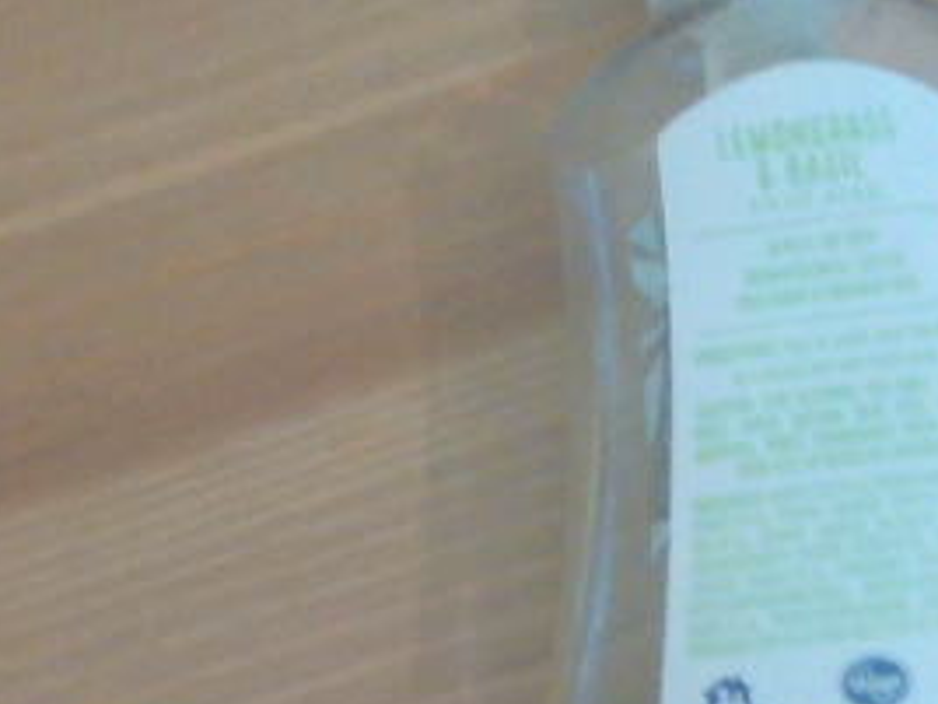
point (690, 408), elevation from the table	1.4 inches
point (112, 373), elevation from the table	0.0 inches
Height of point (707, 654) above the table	1.5 inches
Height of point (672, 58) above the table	1.1 inches
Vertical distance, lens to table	10.5 inches
